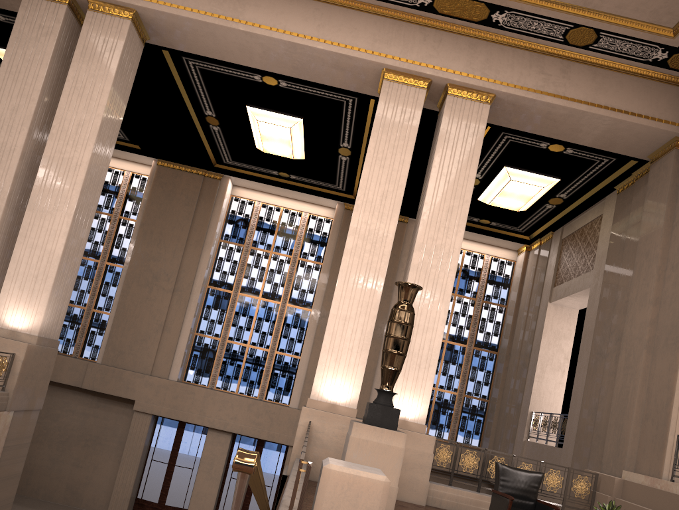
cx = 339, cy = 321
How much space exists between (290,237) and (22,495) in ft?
31.7

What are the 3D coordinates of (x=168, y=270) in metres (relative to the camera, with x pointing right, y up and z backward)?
(-4.53, 1.36, -15.43)

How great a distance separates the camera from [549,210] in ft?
44.6

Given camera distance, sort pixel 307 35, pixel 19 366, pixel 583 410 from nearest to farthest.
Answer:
pixel 19 366, pixel 307 35, pixel 583 410

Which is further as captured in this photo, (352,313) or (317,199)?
(317,199)

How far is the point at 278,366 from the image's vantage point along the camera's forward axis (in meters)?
15.9

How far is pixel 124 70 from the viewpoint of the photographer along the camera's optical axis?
9.32 metres

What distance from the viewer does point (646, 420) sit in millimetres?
8587

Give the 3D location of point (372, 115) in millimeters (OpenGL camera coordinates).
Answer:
(610, 3829, -10860)

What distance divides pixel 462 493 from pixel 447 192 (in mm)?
4477

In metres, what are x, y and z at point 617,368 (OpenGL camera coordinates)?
(4.51, -0.76, -9.46)

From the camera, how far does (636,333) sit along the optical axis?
913 cm

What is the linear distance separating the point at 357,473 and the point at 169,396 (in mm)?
12313

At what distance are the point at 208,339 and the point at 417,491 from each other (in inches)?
364

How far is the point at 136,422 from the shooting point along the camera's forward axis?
14.7 meters

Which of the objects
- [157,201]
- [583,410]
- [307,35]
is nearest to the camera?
[307,35]

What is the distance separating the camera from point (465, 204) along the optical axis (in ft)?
29.5

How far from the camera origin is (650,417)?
27.9ft

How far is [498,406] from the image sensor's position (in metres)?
15.3

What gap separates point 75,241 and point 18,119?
6.58 ft

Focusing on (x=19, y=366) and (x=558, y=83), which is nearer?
(x=19, y=366)

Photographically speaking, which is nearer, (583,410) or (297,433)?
(297,433)

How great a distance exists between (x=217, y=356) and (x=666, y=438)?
11073mm
